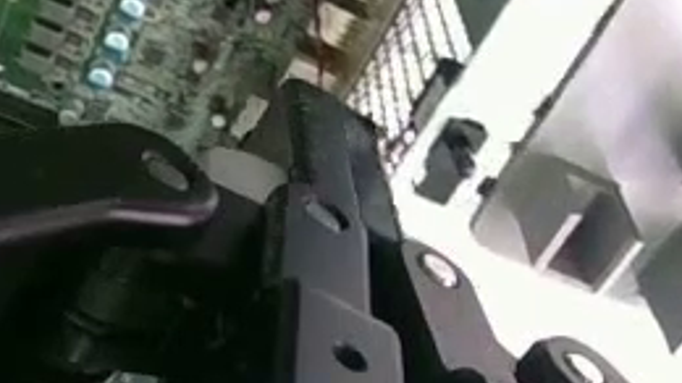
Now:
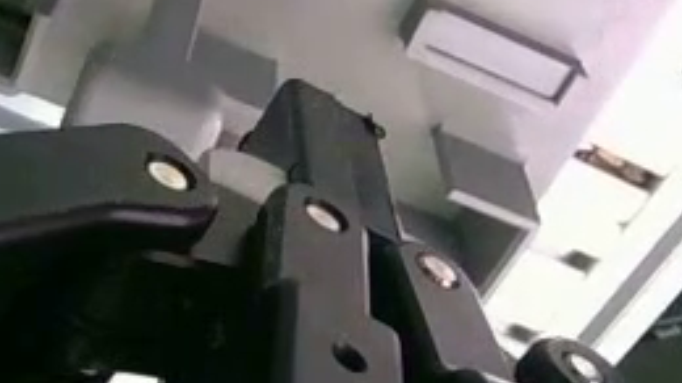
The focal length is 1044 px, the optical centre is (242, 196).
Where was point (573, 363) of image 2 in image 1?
on the gripper
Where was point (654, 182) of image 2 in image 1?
out of view
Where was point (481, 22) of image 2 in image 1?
out of view
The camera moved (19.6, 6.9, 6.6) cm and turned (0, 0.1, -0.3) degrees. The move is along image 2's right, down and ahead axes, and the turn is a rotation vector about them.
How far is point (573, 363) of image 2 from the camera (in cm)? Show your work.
In image 1: it moves with the camera, so can't triangulate
Estimated depth ≈ 12.4 cm
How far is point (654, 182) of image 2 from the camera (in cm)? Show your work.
In image 1: out of view, so can't triangulate
Estimated depth ≈ 37.4 cm
